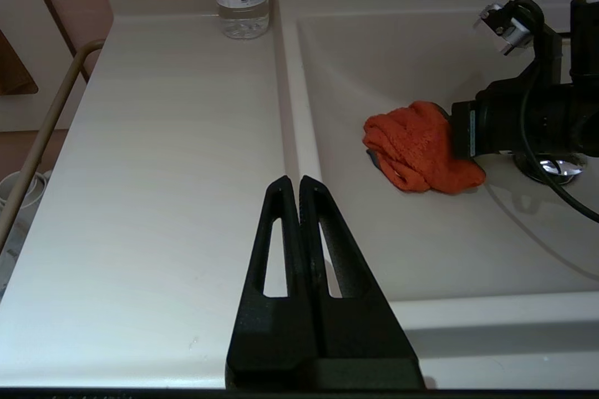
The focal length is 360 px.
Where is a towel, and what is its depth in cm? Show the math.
Location: (407, 133)
Edges: (391, 111), (446, 193)
Size in pixels = √((446 − 391)² + (193 − 111)²) = 99 px
Physical size ≈ 10.6 cm
Depth = focal length × physical size / size in pixels = 360 × 10.6 / 99 = 38.5 cm
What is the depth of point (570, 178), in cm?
40.3
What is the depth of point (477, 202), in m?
0.390
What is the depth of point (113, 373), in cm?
24.7
